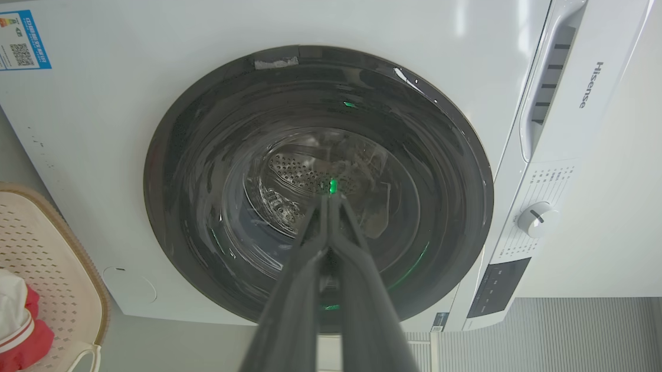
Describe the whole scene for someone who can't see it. A gripper points toward the round, dark-rimmed door of a white Hisense washing machine, which appears turned on its side in the view. The machine's control panel with a dial is on the right, and a blue and white label is at the top left. At the lower left there is a pale, perforated basket holding red and white fabric.
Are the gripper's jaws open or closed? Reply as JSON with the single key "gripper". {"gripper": "closed"}
Check which of point x=95, y=361 and point x=442, y=113 is farther from the camera. Point x=95, y=361.
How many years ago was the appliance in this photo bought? The photo can't show when it was bought, so I can't tell.
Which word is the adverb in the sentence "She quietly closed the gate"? Quietly
